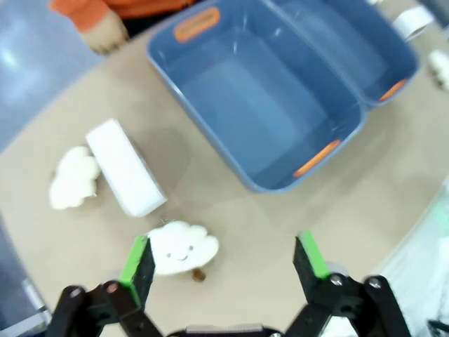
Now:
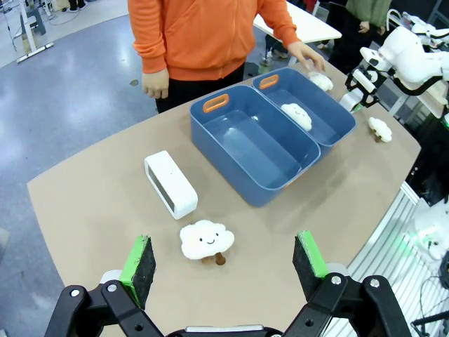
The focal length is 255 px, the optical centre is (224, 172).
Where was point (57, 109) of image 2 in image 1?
[57, 33]
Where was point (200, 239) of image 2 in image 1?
[169, 255]
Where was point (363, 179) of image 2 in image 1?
[416, 145]
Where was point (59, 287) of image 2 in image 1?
hidden
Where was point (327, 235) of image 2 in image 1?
[356, 233]
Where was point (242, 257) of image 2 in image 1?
[231, 266]
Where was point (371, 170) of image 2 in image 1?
[428, 132]
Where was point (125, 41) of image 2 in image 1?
out of view
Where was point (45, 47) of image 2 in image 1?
out of view
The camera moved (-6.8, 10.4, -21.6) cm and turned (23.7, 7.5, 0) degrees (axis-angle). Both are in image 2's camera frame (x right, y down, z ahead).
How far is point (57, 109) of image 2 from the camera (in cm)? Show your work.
In image 1: (57, 33)
Lens distortion: too large to triangulate
Estimated depth ~ 175.5 cm
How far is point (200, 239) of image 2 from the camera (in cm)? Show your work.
In image 1: (169, 255)
Lens distortion: small
Corrected for the turn = (169, 255) rotated by (-23.7, -7.5, 0) degrees = (111, 408)
Disparity in y = 408 - 239 = 169 px
Pixels from centre = 408 - 172 = 236 px
Depth = (focal length * move down - pixels from centre * move ahead) / disparity = (255 * 10.4 - 236 * (-21.6)) / 169 = (2652 - (-5097.6)) / 169 = 7749.6 / 169 = 45.9 cm
